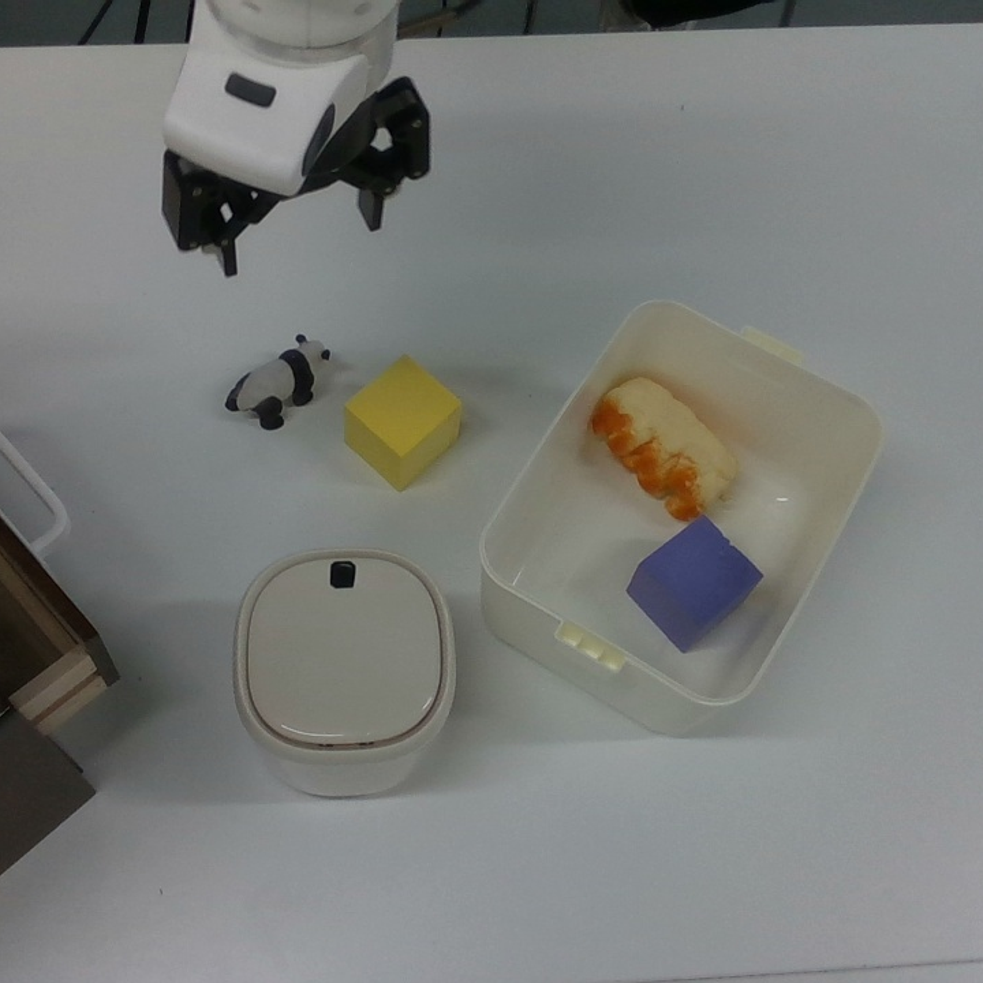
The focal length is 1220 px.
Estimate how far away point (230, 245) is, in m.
0.679
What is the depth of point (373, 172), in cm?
66.6
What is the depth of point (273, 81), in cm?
51.5
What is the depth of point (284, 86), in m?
0.515
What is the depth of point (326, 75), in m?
0.516
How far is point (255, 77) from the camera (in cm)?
53.0
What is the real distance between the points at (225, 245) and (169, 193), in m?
0.047
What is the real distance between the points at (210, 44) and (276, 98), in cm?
3.7
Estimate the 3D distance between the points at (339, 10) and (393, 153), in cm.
19.6
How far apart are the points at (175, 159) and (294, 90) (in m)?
0.123
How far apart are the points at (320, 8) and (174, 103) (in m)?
0.075
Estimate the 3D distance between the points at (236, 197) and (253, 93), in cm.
14.3
